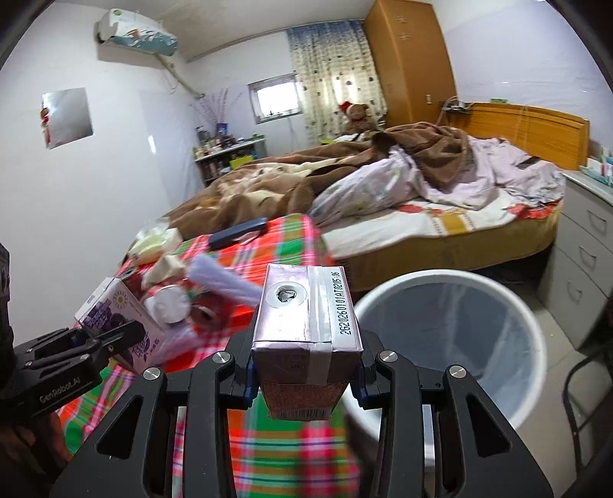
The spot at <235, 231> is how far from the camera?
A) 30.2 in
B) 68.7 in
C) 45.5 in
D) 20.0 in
D

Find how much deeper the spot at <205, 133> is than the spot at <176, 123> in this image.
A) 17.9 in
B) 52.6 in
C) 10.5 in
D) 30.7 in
A

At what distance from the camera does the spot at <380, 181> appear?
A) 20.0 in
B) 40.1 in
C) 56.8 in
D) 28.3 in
D

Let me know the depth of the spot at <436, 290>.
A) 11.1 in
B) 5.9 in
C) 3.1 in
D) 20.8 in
A

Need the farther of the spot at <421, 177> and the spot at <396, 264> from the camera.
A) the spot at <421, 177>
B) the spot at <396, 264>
A

